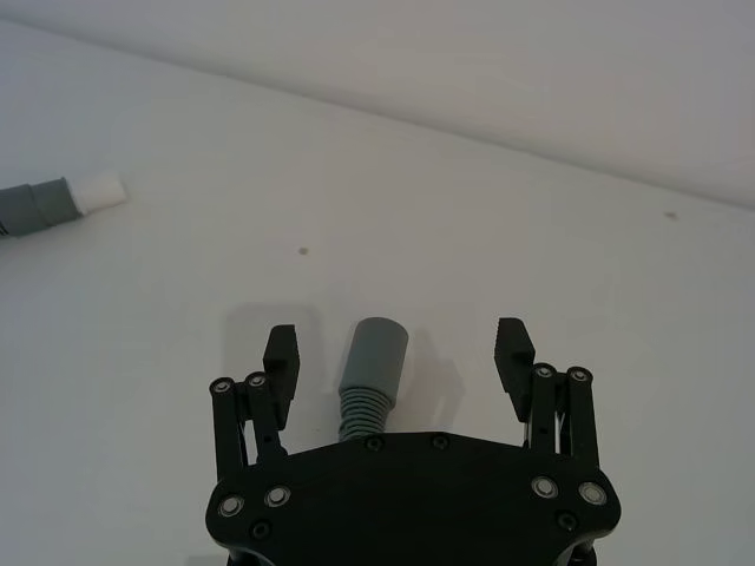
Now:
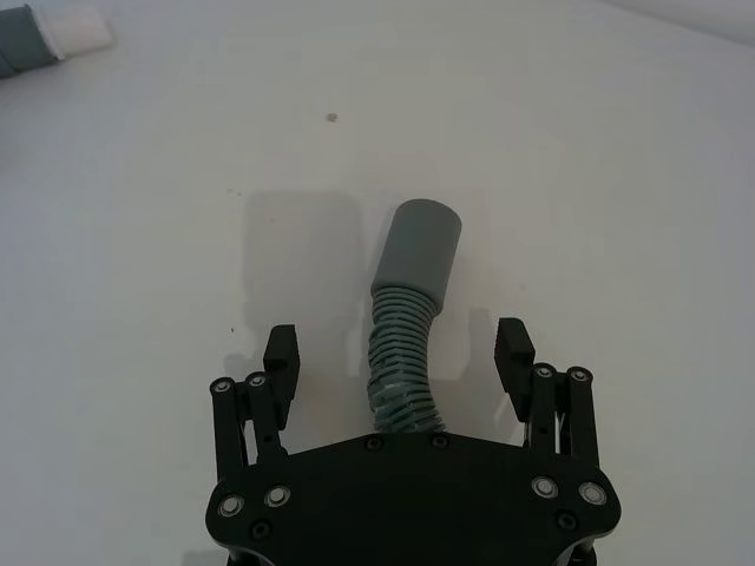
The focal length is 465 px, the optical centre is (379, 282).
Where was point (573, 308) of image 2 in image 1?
[503, 396]
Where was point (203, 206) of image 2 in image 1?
[201, 329]
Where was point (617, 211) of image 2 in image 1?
[533, 315]
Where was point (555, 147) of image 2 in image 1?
[481, 267]
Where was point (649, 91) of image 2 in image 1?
[551, 219]
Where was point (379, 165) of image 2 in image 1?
[342, 288]
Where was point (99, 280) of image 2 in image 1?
[114, 394]
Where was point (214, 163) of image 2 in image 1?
[209, 293]
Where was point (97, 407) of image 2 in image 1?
[111, 505]
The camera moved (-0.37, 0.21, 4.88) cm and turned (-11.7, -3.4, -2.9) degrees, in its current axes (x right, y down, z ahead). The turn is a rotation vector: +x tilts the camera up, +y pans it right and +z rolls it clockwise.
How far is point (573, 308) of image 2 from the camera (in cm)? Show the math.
Match in image 1: (503, 396)
Lens distortion: small
Corrected for the turn = (503, 396) rotated by (11.7, 3.4, 2.9) degrees = (525, 307)
Disparity in x = 525 - 573 = -48 px
Pixels from centre = 525 - 379 = 146 px
Depth = (focal length × move right - pixels from centre × move ahead) / disparity = (465 × (-0.37) - 146 × 4.88) / (-48) = (-172.05 - 712.48) / (-48) = -884.53 / (-48) = 18.4 cm
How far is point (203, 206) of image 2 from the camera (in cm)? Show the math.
Match in image 1: (201, 329)
Lens distortion: small
Corrected for the turn = (201, 329) rotated by (11.7, 3.4, 2.9) degrees = (232, 226)
Disparity in x = 232 - 203 = 29 px
Pixels from centre = 232 - 379 = -147 px
Depth = (focal length × move right - pixels from centre × move ahead) / disparity = (465 × (-0.37) - (-147) × 4.88) / 29 = (-172.05 - (-717.36)) / 29 = 545.31 / 29 = 18.8 cm
